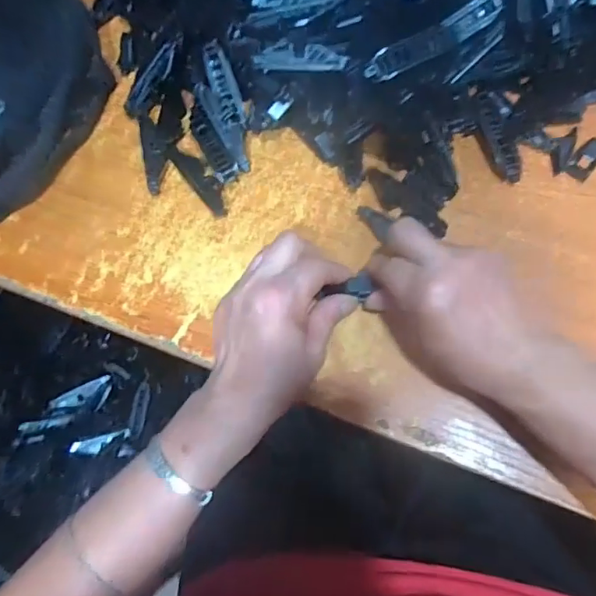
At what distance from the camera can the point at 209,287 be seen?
15.77 inches

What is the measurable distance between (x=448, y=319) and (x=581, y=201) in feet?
0.61

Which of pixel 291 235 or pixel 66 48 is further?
pixel 66 48

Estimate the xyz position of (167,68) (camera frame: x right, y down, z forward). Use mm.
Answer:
(-112, -200, 429)

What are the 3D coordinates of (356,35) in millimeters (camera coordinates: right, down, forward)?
(45, -203, 365)

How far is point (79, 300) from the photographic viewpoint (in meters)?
0.41

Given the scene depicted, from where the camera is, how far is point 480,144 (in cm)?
39.5

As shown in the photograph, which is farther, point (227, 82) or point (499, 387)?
point (227, 82)

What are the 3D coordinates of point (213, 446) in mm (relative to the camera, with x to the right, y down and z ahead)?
(-50, 89, 312)

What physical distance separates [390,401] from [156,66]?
1.117 ft

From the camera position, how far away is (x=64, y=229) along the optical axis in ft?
1.42

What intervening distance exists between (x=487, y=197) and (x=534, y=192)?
38 mm

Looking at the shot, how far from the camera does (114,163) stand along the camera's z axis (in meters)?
0.44

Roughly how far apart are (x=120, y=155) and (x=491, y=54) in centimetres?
32.6

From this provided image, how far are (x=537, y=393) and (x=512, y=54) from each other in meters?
0.26

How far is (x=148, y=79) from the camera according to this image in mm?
430

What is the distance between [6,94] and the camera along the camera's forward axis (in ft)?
1.37

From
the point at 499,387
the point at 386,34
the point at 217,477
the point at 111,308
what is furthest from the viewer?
the point at 111,308

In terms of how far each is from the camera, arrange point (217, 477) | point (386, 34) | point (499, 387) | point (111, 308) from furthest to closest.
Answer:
1. point (111, 308)
2. point (386, 34)
3. point (217, 477)
4. point (499, 387)

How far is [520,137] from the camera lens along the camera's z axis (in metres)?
0.38

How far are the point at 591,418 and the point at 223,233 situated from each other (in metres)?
0.29

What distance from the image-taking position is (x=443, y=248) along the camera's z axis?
0.968ft
